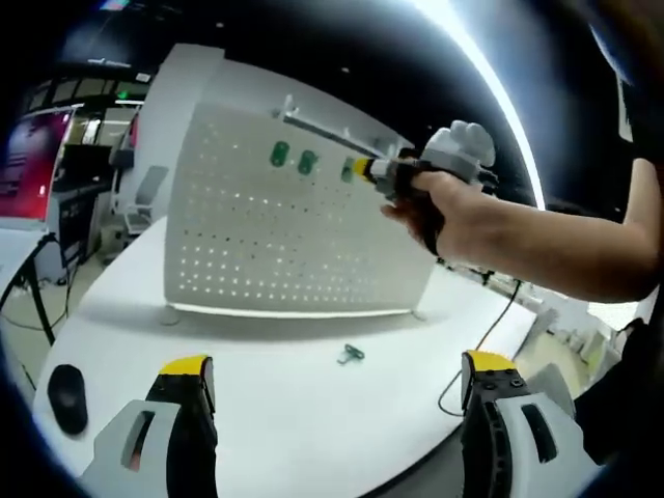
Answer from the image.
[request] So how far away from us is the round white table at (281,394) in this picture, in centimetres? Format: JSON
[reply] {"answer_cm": 25.6}
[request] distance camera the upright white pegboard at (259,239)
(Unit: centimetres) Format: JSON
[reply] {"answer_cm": 37.8}
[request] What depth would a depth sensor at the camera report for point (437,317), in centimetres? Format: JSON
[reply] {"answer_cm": 69.9}
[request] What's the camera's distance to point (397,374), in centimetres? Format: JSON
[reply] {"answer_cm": 36.5}
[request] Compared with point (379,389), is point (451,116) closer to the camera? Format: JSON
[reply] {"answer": false}
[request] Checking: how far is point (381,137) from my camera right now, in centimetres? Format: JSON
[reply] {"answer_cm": 310.6}
